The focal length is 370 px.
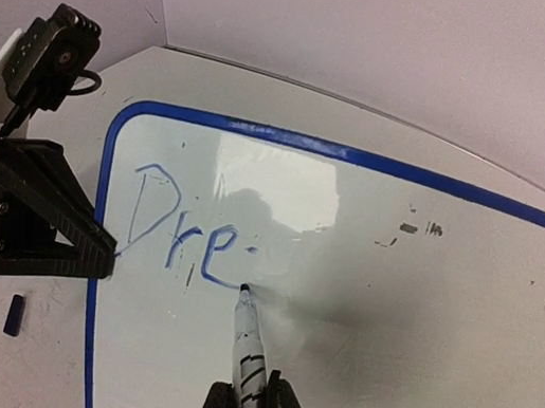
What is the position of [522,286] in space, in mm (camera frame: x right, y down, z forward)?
(99, 32, 119)

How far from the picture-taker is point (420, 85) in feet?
1.67

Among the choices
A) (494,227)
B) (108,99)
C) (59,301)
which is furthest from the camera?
(108,99)

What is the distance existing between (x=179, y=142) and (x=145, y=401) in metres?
0.13

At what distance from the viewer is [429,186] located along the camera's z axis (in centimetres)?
12.0

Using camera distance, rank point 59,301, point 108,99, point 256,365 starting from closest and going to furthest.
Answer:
1. point 256,365
2. point 59,301
3. point 108,99

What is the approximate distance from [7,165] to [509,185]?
54.3 cm

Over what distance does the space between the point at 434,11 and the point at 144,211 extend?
0.48 metres

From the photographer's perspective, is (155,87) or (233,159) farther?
(155,87)

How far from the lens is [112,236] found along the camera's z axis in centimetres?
15.0

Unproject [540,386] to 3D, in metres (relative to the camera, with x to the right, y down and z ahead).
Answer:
(0.126, 0.082, 0.123)

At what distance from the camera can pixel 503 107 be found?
44.4 cm

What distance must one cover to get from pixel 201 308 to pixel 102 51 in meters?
0.68

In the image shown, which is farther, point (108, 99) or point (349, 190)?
point (108, 99)

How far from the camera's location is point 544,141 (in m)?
0.43

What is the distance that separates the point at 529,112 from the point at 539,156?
72 millimetres

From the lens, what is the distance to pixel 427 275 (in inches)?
4.97

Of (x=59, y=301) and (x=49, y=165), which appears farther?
(x=59, y=301)

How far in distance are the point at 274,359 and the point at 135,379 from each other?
0.08 m

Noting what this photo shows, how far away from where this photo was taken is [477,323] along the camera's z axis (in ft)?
0.41

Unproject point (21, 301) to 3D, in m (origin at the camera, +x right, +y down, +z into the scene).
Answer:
(-0.235, 0.091, 0.278)

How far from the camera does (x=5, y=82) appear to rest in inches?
5.33

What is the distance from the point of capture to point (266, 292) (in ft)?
0.46
